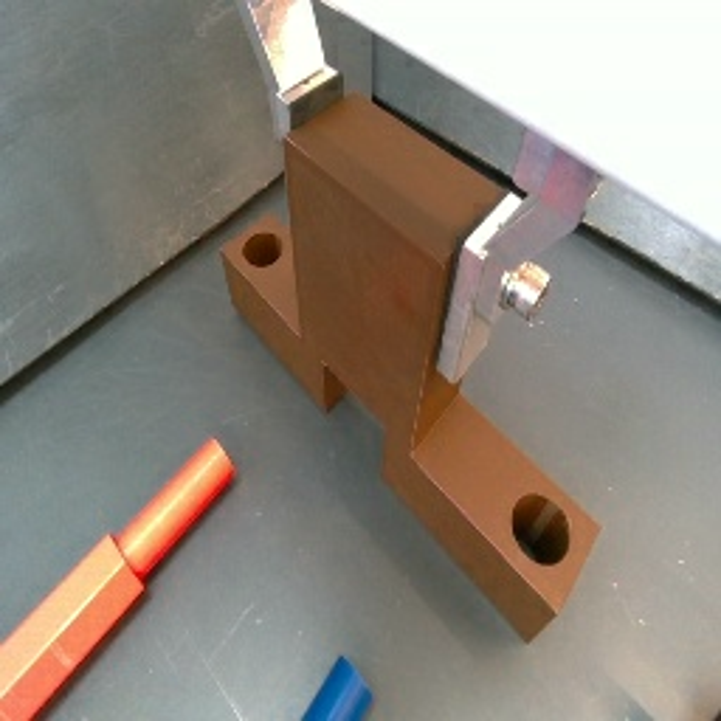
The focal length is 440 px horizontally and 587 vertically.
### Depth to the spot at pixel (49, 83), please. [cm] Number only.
21.3

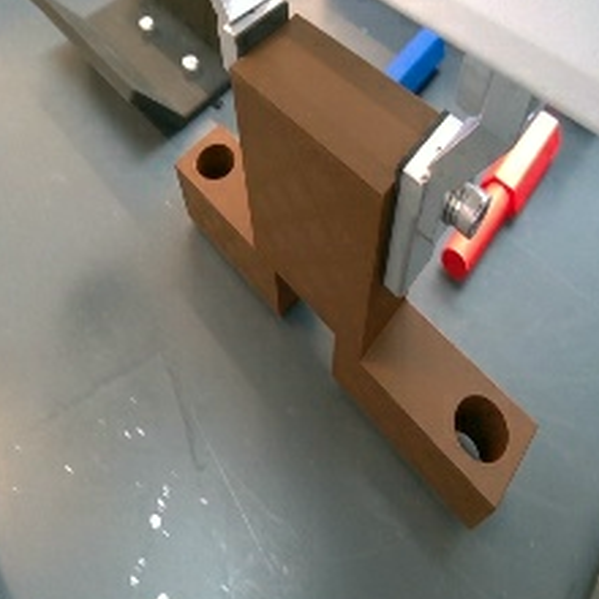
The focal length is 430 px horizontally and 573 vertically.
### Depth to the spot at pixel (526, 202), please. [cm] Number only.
23.9

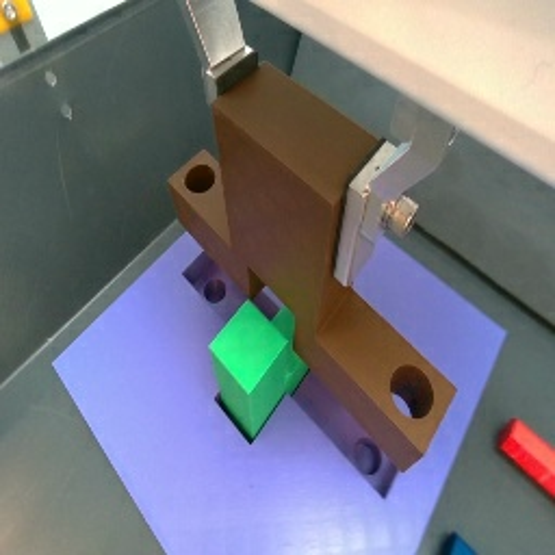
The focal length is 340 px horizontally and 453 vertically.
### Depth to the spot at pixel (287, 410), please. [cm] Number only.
21.7

